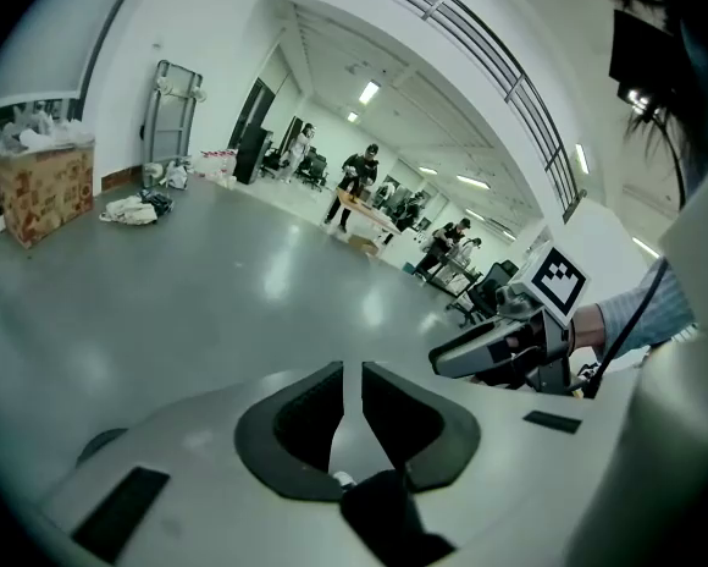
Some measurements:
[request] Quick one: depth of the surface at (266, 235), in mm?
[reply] 1547 millimeters, roughly.
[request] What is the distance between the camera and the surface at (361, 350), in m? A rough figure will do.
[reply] It's 1.13 meters away.
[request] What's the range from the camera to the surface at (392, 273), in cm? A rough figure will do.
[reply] Roughly 252 centimeters.
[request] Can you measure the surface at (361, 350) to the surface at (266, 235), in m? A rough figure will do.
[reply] approx 1.26 meters
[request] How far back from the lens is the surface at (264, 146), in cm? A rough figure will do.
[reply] That's 265 centimeters.
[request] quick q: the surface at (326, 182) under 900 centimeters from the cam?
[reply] Yes
